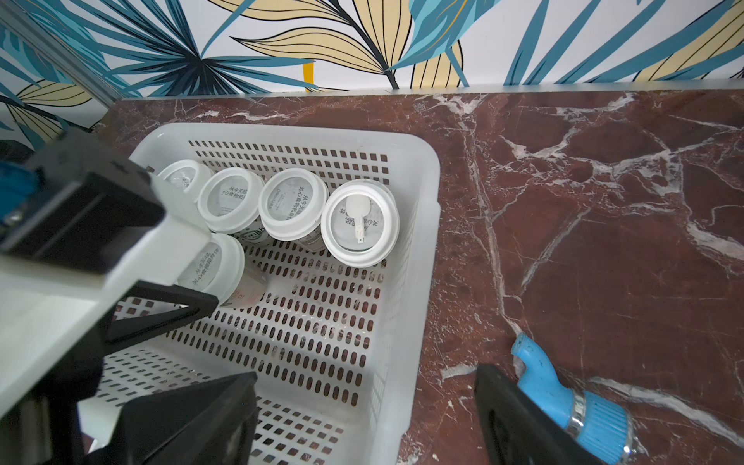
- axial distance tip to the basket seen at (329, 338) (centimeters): 13.4
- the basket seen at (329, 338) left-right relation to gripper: left
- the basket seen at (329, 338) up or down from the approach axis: down
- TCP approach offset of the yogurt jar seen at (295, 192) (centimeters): 19.3
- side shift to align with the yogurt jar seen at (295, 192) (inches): 2.9 to the left
